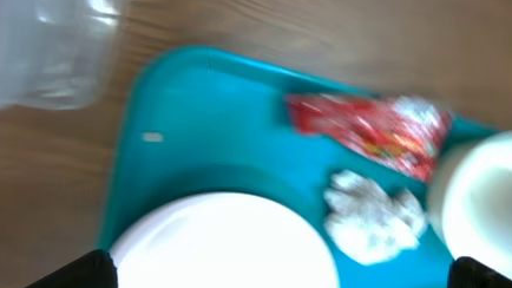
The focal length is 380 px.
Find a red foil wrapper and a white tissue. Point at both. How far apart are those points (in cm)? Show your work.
Red foil wrapper: at (393, 129), depth ≈ 30.0 cm
White tissue: at (374, 224), depth ≈ 30.9 cm
Difference across the image ≈ 7.8 cm
Depth difference = 30.9 - 30.0 = 0.9 cm
Straight-line distance = sqrt(difference across the image^2 + depth difference^2) = sqrt(7.8^2 + 0.9^2) = 7.9 cm
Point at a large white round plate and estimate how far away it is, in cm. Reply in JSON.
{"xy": [225, 263], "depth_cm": 30.7}
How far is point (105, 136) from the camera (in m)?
0.285
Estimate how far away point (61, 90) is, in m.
0.273
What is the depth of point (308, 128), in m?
0.293
